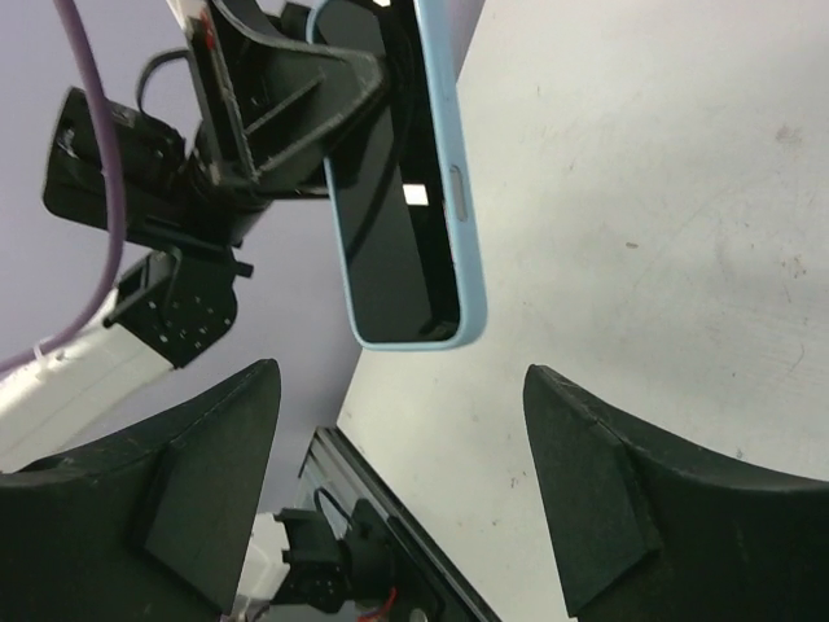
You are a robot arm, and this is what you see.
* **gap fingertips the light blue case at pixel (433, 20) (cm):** 11.8
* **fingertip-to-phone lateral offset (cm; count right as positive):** -0.3
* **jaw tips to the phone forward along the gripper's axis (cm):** 7.8
